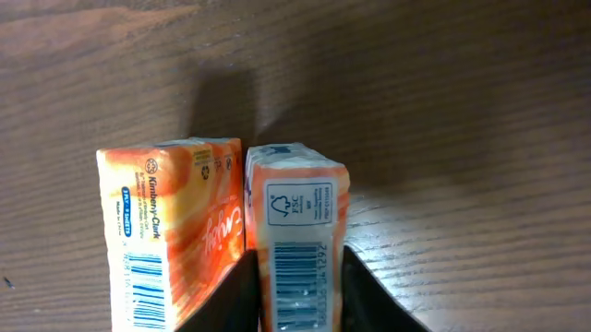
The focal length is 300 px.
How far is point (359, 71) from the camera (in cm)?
11.9
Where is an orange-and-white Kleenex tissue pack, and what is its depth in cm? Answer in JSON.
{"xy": [171, 181], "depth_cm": 8.1}
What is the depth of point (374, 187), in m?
0.125
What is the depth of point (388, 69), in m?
0.118
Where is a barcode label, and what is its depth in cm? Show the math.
Pixel: (300, 258)
Endpoints: (271, 286), (331, 286)
Size in pixels = 331 - 271 = 60 px
Actual size ~ 1.5 cm
Distance from the camera = focal length * actual size / size in pixels = 300 * 1.5 / 60 = 7.5 cm
